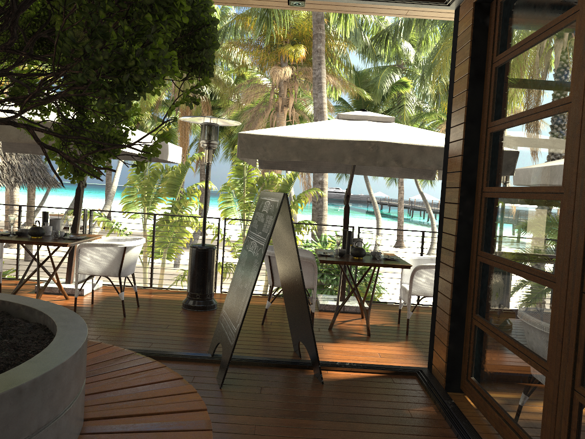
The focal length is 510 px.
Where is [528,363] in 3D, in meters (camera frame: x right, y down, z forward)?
(1.29, 0.84, 2.76)

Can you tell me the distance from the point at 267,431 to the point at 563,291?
1787 mm

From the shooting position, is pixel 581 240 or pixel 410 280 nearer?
pixel 581 240

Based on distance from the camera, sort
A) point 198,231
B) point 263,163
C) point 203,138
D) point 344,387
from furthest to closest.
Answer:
point 198,231 → point 263,163 → point 203,138 → point 344,387

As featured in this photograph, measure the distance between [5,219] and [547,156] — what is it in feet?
108

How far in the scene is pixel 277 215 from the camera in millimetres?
3580

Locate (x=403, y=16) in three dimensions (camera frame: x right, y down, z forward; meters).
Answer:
(0.96, -1.67, 4.38)

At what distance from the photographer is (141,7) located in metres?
1.09

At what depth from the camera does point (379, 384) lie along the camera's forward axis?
3.80m

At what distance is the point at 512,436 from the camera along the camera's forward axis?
287 centimetres

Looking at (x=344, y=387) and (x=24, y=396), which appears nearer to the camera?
(x=24, y=396)

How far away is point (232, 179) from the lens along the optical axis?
42.3ft

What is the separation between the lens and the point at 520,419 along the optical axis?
112 inches

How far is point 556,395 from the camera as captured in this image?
2441 millimetres

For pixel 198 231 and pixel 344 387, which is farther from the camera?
pixel 198 231

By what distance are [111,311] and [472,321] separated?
12.1ft

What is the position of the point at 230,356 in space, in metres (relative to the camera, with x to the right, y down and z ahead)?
(-0.43, 1.03, 3.55)

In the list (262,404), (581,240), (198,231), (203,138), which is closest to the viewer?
(581,240)

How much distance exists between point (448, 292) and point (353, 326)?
185 centimetres

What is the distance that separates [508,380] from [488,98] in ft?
6.18

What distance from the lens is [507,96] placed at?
330cm

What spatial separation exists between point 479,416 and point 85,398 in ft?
8.29

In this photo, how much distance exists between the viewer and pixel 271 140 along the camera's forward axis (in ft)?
14.0
